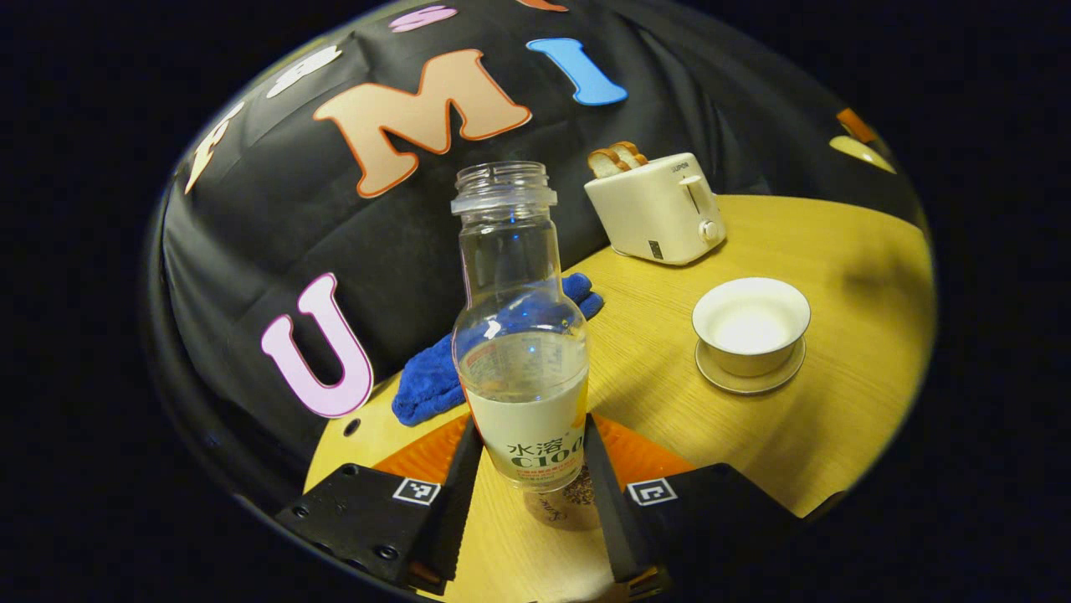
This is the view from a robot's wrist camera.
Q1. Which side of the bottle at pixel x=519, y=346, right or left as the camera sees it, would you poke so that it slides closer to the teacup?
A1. Left

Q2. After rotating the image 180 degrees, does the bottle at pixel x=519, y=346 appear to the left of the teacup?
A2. No

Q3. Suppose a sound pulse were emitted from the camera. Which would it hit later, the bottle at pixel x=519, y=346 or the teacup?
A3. The teacup

